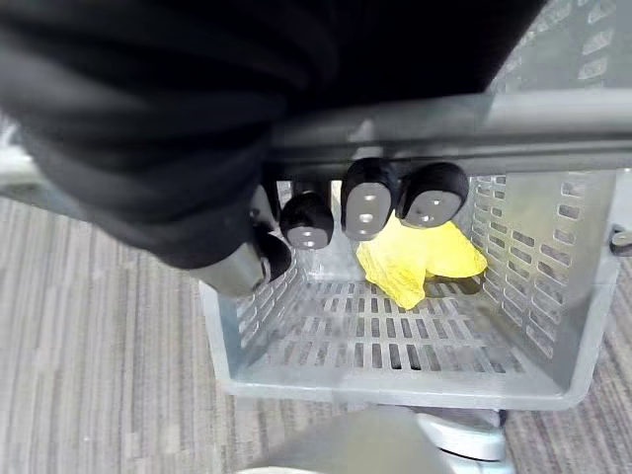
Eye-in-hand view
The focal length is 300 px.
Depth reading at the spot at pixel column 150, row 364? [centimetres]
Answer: 66.3
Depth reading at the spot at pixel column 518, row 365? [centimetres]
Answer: 22.5
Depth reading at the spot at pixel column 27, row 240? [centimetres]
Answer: 87.3
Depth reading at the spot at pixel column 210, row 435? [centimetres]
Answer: 58.6
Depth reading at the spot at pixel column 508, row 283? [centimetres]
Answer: 26.7
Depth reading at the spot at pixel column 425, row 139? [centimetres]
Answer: 7.4
